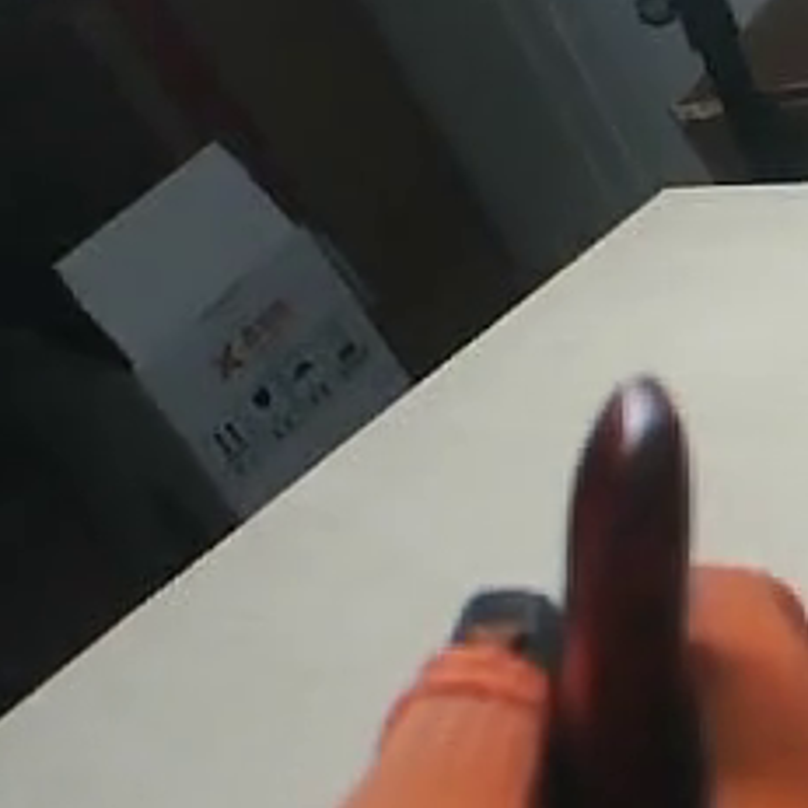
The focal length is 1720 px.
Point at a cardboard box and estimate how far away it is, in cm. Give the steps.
Position in the image: (243, 334)
Edge pixels: (147, 390), (327, 257)
Apparent size = √((327 - 147)² + (390 - 257)²) = 224 px
True size ≈ 20.3 cm
Depth = focal length · true size / apparent size = 1720 · 20.3 / 224 = 155.9 cm
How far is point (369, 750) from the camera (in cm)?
54.2
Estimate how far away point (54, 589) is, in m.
1.634
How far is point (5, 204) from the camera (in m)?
1.966
